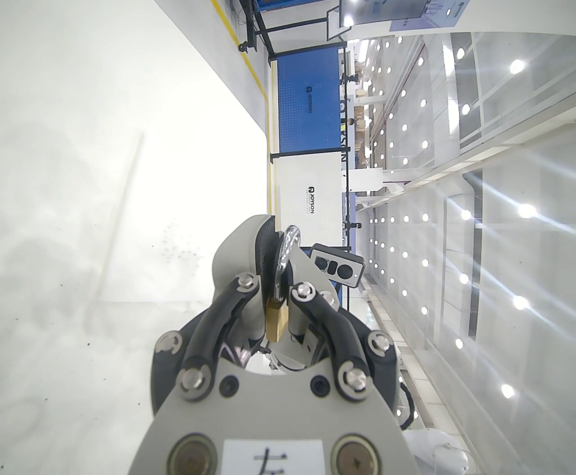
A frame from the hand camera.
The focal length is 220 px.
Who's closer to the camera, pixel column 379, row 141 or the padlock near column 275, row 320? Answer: The padlock near column 275, row 320
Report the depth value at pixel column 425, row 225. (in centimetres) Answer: 522.9 cm
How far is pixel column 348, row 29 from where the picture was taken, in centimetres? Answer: 237.5 cm
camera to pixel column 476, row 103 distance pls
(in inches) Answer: 136.3 in
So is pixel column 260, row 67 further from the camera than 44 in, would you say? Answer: Yep
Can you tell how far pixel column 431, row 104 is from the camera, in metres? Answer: 4.399 m
